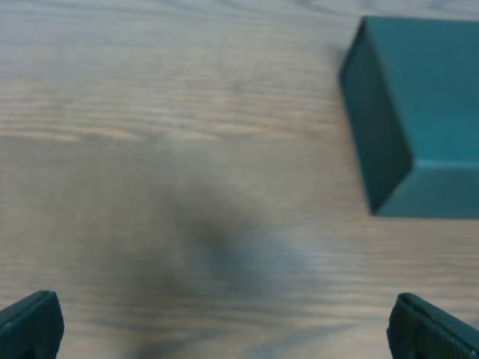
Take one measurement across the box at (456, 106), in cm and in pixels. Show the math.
True size: about 19.2 cm
Edges: (454, 217), (458, 21)
Size in the image = sqrt((458 - 454)^2 + (217 - 21)^2) = 196 px
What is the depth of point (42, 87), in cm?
38.5
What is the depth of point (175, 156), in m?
0.345
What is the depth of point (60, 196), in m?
0.316
